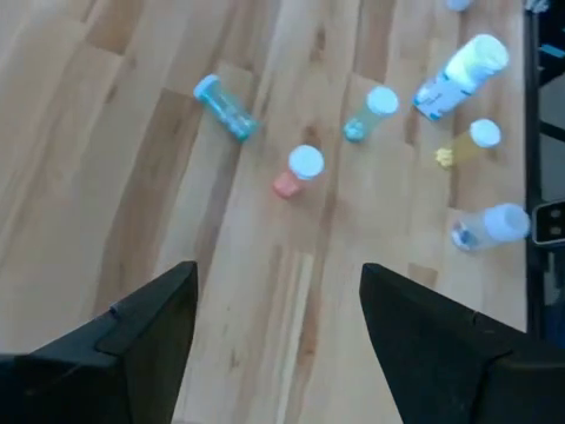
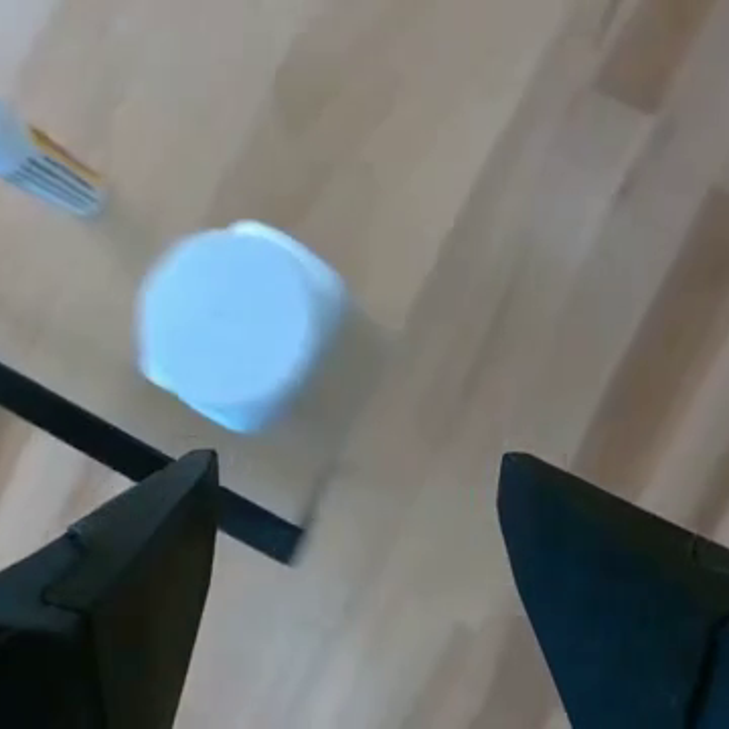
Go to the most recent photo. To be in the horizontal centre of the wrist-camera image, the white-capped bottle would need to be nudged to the right.
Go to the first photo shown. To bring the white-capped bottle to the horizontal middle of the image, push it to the left.
